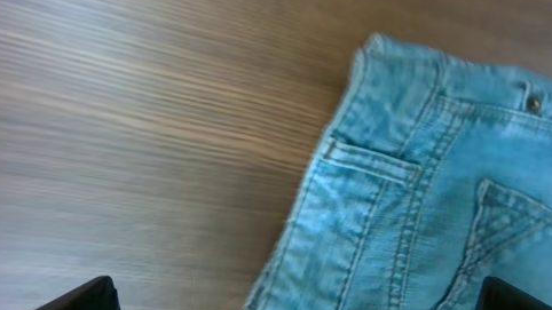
Distance from the jaw tips to the stitched back pocket at (x=530, y=247) along the approach axis?
Answer:
11.3 cm
Estimate the left/right move needed to align the gripper with the stitched back pocket at (x=530, y=247).
Answer:
right: 14.4 cm
